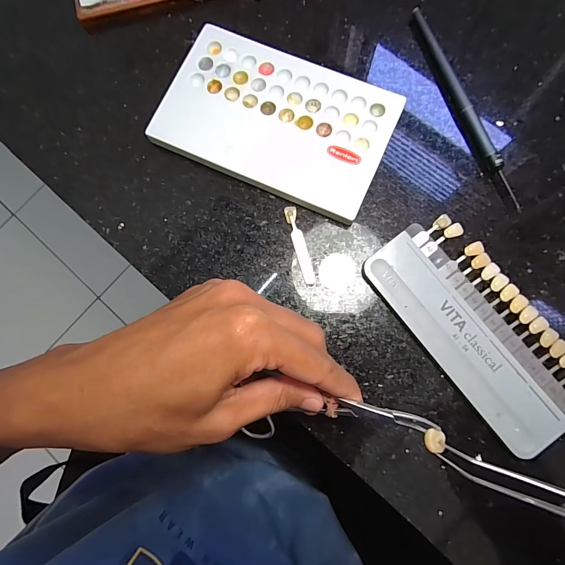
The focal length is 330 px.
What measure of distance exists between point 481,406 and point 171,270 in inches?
8.36

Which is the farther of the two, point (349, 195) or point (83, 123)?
point (83, 123)

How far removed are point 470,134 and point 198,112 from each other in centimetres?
18.8

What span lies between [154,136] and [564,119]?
0.282 metres

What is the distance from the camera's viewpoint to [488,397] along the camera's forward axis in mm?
197

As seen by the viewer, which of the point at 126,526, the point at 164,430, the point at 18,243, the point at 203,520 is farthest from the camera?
the point at 18,243

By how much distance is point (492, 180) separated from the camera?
0.223 meters

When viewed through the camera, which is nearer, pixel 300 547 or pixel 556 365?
pixel 556 365

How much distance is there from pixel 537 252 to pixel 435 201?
0.237 ft

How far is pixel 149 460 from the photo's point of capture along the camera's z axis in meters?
0.332

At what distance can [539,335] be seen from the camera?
0.199 m

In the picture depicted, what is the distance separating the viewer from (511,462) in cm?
19.7

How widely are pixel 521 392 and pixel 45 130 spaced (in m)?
0.363

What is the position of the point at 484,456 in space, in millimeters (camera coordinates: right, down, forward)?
(121, 104, 197)

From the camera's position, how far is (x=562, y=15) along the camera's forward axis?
0.239 metres

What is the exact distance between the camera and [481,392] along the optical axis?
0.198 metres

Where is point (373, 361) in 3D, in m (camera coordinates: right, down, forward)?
(0.058, 0.050, 0.209)

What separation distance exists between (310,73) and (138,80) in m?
0.127

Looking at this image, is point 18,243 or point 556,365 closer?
point 556,365

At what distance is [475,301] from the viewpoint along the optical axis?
208 mm

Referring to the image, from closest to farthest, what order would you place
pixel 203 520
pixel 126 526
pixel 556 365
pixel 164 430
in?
pixel 164 430 → pixel 556 365 → pixel 126 526 → pixel 203 520

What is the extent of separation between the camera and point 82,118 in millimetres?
239

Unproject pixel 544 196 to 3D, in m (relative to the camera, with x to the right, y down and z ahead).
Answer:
(0.175, -0.058, 0.220)
